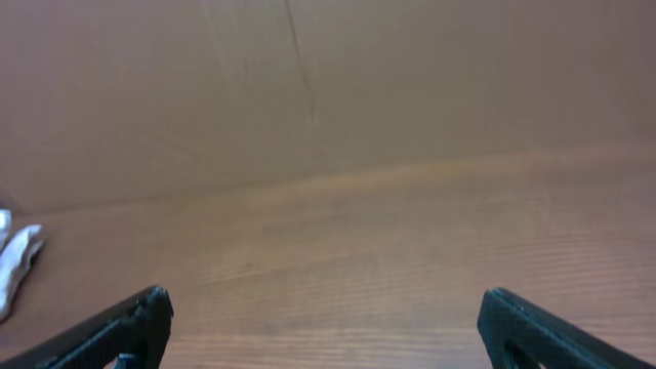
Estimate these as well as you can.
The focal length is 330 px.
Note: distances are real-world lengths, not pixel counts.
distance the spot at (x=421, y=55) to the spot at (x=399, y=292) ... 40 cm
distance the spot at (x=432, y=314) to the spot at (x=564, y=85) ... 48 cm
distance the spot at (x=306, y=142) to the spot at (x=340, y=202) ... 15 cm
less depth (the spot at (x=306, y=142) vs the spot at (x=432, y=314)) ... the spot at (x=432, y=314)
